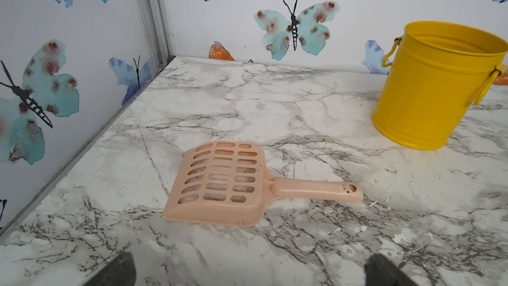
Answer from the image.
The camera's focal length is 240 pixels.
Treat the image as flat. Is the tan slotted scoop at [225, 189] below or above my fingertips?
above
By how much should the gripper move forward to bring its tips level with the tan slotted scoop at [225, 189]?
approximately 10.9 centimeters
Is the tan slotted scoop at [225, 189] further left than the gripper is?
yes
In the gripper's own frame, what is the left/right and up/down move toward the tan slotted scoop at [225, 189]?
left 2.1 centimeters, down 5.8 centimeters
